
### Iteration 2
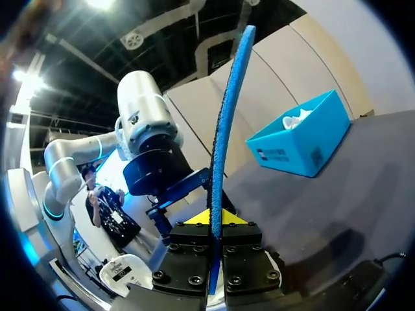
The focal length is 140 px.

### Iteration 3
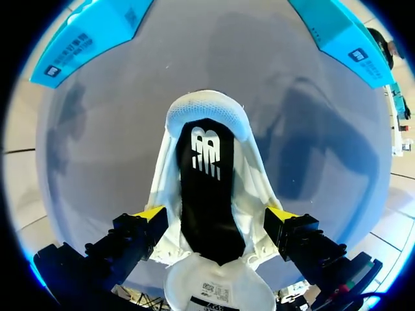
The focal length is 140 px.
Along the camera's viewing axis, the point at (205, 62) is 7 inches out.
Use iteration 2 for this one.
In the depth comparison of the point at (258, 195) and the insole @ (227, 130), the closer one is the insole @ (227, 130).
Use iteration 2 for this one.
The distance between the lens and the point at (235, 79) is 3 inches.
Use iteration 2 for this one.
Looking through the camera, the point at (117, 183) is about 65 inches away.
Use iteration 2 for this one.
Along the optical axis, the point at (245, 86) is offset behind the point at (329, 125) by 56 inches.
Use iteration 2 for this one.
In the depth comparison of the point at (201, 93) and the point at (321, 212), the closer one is the point at (321, 212).
